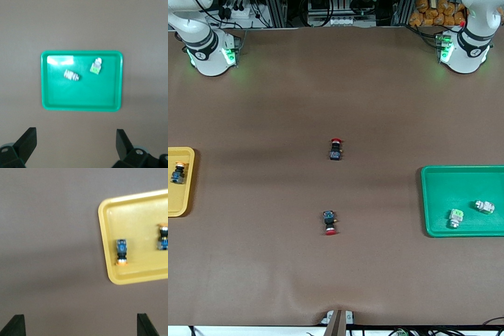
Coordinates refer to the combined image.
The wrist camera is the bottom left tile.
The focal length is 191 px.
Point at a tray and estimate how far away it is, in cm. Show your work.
Position in the image: (156, 193)
Edges: (154, 191), (166, 278)
Size in the image = √((166 - 154)² + (278 - 191)²) = 88 px
Physical size ≈ 26.6 cm
Distance = focal length · physical size / size in the image = 191 · 26.6 / 88 = 57.7 cm
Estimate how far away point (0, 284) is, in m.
0.65
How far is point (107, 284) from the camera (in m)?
0.63
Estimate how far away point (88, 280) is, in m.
0.63
